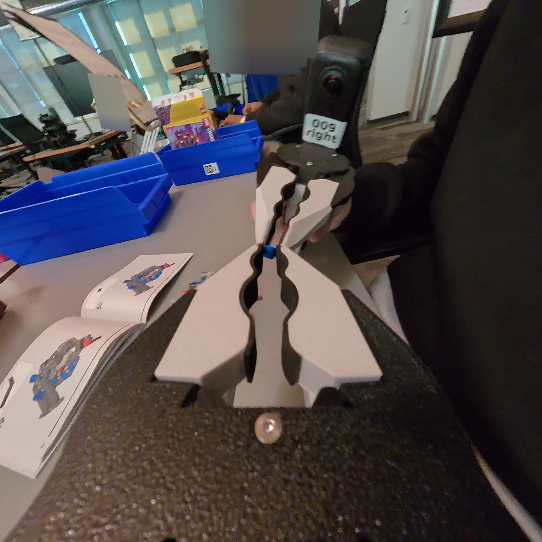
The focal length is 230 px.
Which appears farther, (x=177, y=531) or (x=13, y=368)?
(x=13, y=368)

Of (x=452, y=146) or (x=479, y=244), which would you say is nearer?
(x=479, y=244)

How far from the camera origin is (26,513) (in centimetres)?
15.4

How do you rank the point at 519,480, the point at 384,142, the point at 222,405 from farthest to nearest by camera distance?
the point at 384,142 → the point at 519,480 → the point at 222,405

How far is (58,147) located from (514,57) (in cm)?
364.3

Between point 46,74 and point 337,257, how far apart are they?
7.054 metres

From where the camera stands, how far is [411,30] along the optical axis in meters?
2.785

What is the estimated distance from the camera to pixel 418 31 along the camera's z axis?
2.789 m

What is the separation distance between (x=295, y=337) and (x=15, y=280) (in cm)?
57.1

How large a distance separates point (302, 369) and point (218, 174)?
2.386 feet

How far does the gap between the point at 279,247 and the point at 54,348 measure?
270 mm

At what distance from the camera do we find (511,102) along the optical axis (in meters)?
0.166

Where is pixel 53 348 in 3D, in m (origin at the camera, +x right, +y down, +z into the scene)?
(-0.226, 0.081, 0.237)

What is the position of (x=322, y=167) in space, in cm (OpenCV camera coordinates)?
(4.9, -9.9, 21.7)

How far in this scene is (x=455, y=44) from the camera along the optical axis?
2.510 m

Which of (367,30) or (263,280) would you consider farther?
(367,30)

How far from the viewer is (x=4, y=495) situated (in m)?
0.166

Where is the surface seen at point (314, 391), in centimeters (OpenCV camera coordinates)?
(1.4, 3.8, 7.1)

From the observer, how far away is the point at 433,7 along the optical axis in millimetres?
2551

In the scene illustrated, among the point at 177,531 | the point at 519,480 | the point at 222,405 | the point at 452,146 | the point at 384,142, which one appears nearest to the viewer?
the point at 177,531

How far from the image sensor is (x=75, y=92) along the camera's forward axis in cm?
420.4

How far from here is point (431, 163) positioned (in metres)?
0.301

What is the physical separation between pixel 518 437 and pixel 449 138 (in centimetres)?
30.8
